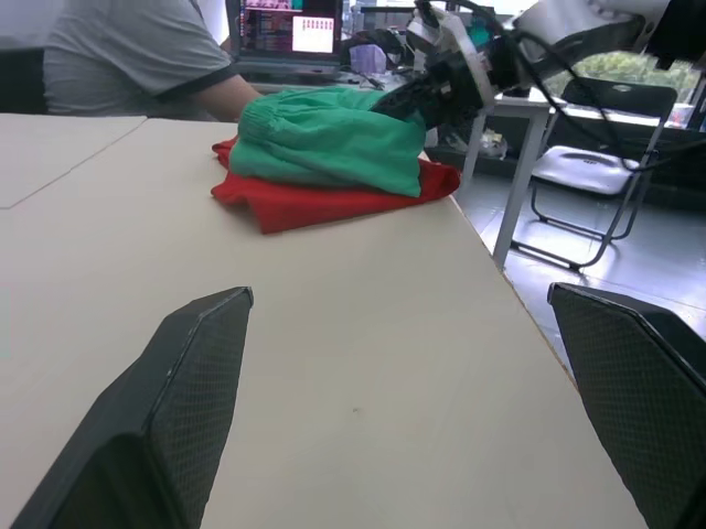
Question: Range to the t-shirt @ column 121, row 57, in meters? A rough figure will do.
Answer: Roughly 0.83 m.

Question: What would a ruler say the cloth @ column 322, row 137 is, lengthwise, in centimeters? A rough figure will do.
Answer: Roughly 18 cm.

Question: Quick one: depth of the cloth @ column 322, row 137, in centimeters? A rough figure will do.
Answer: Roughly 40 cm.

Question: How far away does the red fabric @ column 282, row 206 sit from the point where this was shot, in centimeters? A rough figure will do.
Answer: Roughly 35 cm.

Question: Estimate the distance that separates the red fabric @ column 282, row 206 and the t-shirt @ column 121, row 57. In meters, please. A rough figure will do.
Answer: Roughly 0.71 m.

